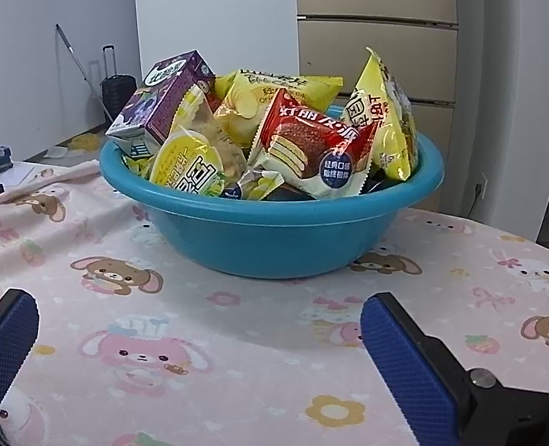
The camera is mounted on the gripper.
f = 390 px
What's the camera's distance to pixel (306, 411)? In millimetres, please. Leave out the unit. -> 220
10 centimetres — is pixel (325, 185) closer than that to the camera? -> nope
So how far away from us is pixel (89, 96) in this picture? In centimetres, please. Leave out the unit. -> 304.7
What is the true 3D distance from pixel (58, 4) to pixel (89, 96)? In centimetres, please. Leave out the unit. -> 92.3
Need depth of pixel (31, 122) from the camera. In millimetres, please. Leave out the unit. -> 2489
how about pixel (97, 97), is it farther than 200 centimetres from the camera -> yep
